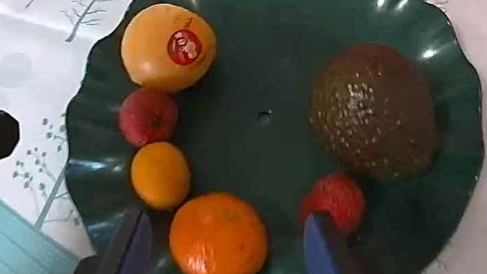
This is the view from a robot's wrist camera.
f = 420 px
Q1. Is the small orange fruit at [160, 175] under 60 mm across?
A1. yes

Q2. To bring the red sticker to the dark green scalloped plate at [423, 257], should the robot move it toward the left or the right side of the image?
A2. right

Q3. The mandarin stays where it is. Does the dark green scalloped plate at [423, 257] need to be moved left or right to reach it?
A3. left

Q4. Which way must the small orange fruit at [160, 175] move to be centred horizontally in the photo, right or left?
A4. right

Q5. Horizontal direction for moving the avocado to the small orange fruit at [160, 175]? (left/right)
A5. left

